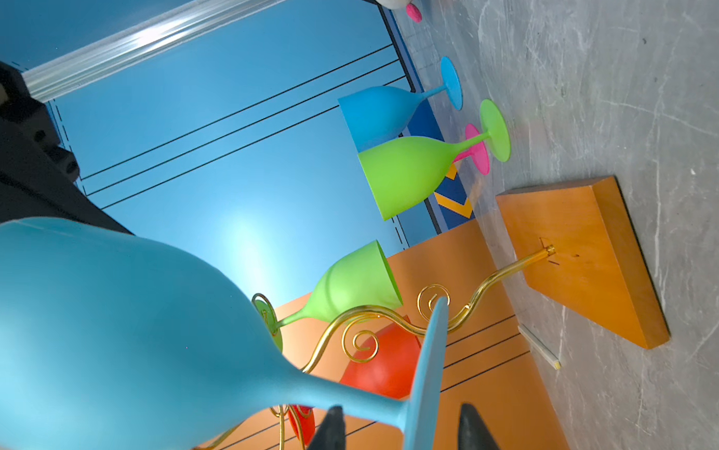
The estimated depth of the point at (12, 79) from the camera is 18.8 centimetres.
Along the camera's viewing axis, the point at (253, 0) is 77.5 centimetres out.
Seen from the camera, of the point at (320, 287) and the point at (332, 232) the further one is the point at (332, 232).
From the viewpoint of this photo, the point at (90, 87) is 83.6 centimetres away.
